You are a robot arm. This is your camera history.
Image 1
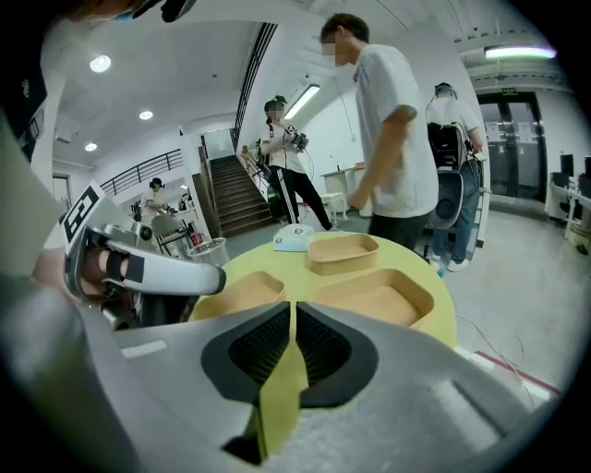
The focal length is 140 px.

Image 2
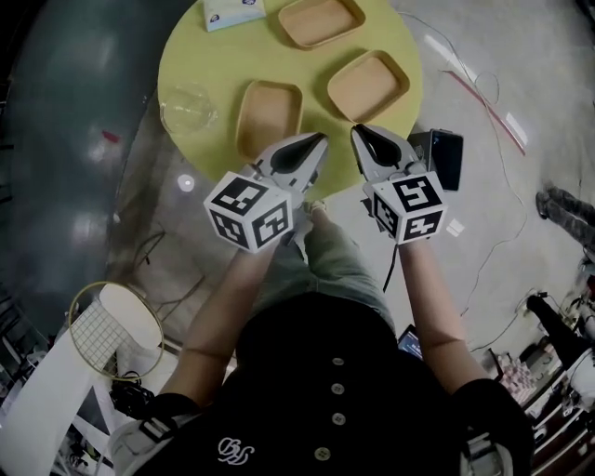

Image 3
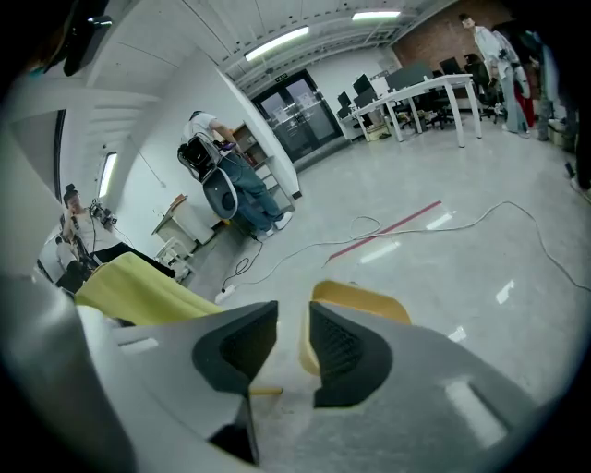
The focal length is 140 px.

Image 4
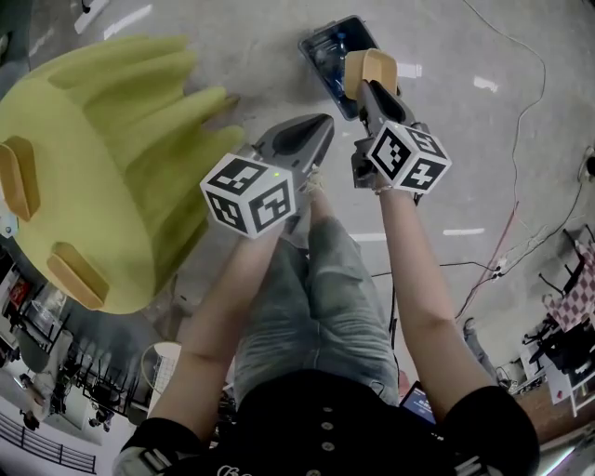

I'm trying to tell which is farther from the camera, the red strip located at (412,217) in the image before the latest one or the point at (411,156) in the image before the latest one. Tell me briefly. The point at (411,156) in the image before the latest one, it's more distant.
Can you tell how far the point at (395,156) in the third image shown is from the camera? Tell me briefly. The camera is 1.40 m from the point at (395,156) in the third image shown.
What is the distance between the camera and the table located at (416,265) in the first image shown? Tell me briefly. Close to 0.25 m.
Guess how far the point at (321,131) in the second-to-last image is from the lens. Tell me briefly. Looks like 3.50 m.
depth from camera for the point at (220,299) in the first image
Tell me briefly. Its depth is about 0.24 m.
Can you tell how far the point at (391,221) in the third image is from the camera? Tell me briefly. It's about 0.77 m away.
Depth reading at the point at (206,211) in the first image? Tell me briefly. Close to 2.03 m.
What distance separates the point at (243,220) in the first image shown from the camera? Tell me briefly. The point at (243,220) in the first image shown sits about 2.71 m away.
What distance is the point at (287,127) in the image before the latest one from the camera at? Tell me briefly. It's 3.46 m away.
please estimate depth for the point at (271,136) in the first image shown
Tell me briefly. Approximately 1.07 m.
